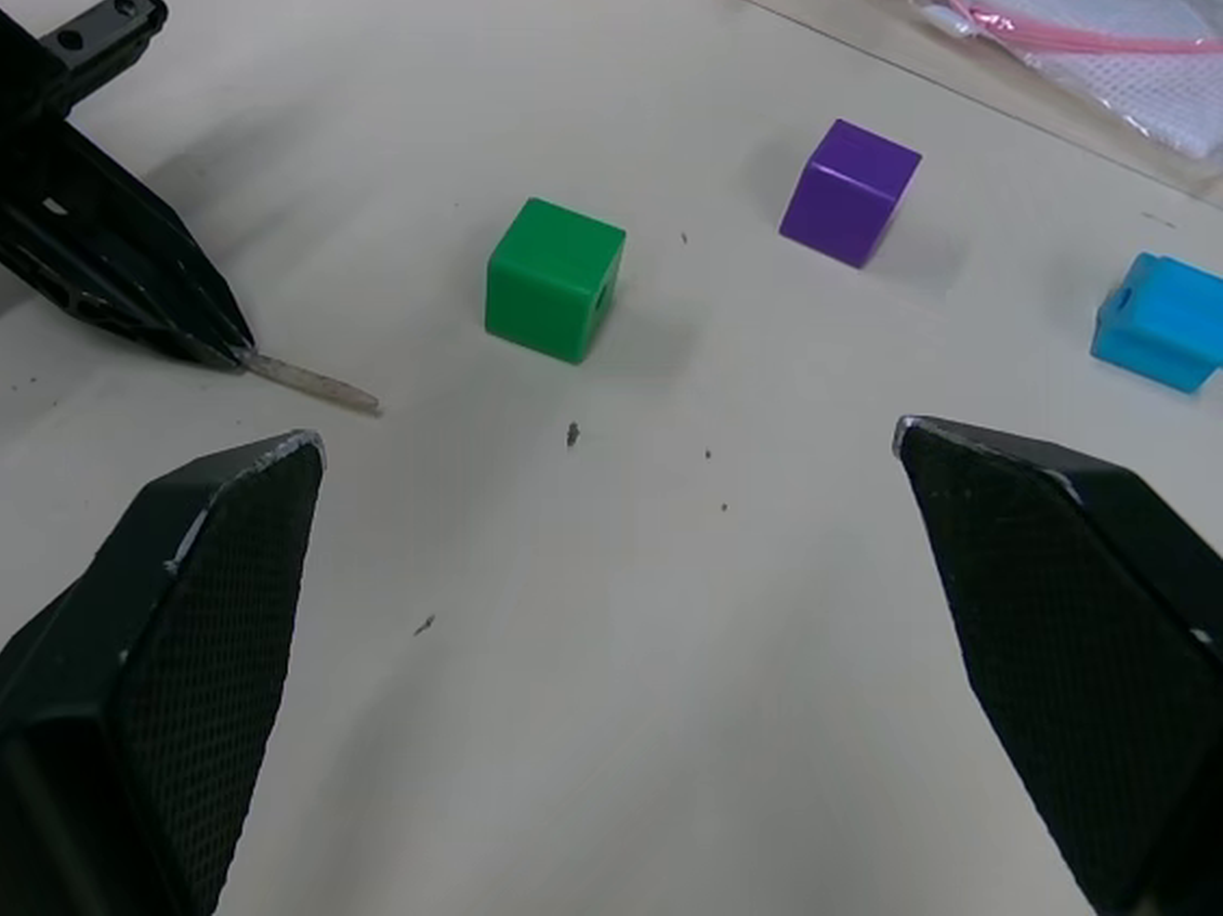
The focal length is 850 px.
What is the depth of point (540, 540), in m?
0.203
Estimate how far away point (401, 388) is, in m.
0.226
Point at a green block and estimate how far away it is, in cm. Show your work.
Location: (557, 280)
Edges: (526, 348), (575, 211)
Apparent size = √((575 - 526)² + (348 - 211)²) = 145 px
Real size ≈ 3.9 cm
Distance from the camera = focal length · real size / apparent size = 850 · 3.9 / 145 = 22.9 cm
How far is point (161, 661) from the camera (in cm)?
6.1
